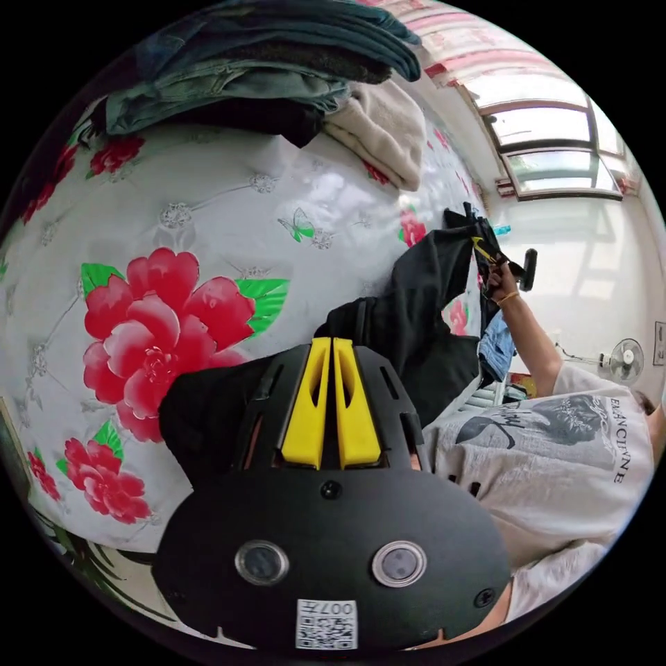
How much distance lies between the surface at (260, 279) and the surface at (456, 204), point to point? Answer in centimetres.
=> About 99 centimetres, straight-line.
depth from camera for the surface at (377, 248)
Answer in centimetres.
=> 32 centimetres, roughly.
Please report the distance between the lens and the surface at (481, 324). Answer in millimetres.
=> I'd estimate 843 millimetres.
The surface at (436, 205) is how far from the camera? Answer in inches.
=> I'd estimate 21 inches.
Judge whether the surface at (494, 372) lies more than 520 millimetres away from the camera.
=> Yes
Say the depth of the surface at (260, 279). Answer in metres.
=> Approximately 0.20 metres.
